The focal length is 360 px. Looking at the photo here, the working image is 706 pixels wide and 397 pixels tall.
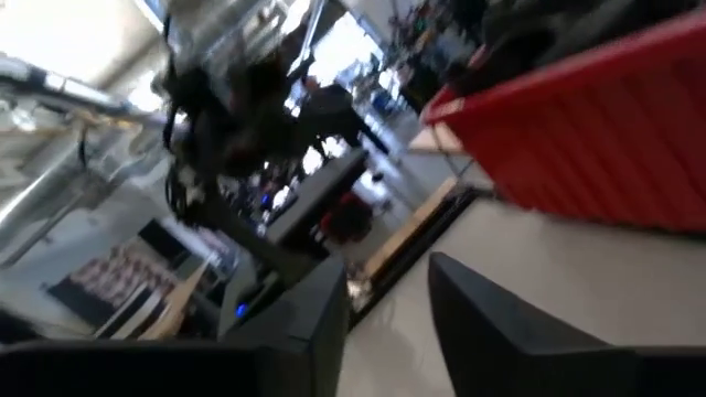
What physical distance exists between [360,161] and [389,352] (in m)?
0.747

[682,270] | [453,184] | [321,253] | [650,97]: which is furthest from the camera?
[321,253]

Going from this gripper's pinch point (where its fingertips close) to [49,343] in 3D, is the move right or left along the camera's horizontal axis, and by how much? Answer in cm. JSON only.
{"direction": "left", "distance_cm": 4.1}

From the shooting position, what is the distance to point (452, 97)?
532 millimetres

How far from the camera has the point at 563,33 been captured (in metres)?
0.371

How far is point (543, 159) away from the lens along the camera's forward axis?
1.309 feet

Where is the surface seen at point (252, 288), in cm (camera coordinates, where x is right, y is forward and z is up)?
(-34.6, 119.7, -29.4)

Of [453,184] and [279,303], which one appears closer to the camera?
[279,303]

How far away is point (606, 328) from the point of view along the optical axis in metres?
0.356

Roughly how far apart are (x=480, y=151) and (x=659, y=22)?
21.4 cm

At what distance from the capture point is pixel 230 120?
37.8 cm

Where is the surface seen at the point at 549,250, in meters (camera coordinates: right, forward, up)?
(0.266, 0.486, -0.069)

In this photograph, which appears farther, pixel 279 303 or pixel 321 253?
pixel 321 253

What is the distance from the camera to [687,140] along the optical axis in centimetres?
25.9

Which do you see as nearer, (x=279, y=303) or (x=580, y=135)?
(x=279, y=303)

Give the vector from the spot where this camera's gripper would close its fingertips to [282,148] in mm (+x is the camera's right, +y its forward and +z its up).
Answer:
(-85, 258, 72)

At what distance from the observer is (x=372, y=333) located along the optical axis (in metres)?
0.645

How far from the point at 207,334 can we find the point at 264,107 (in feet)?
11.518

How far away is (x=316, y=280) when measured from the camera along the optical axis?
81mm

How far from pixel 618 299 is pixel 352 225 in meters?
3.125

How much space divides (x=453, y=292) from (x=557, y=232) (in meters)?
0.496

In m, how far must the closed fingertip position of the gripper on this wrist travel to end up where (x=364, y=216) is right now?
3.388

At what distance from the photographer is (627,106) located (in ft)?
0.886

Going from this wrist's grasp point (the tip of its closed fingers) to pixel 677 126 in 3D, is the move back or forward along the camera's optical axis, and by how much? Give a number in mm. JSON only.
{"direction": "forward", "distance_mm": 145}

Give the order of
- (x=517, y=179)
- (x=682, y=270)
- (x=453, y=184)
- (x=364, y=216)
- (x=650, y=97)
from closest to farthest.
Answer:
(x=650, y=97) < (x=682, y=270) < (x=517, y=179) < (x=453, y=184) < (x=364, y=216)

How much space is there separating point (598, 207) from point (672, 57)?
225 millimetres

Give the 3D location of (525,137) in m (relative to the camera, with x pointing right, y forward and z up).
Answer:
(0.185, 0.386, 0.069)
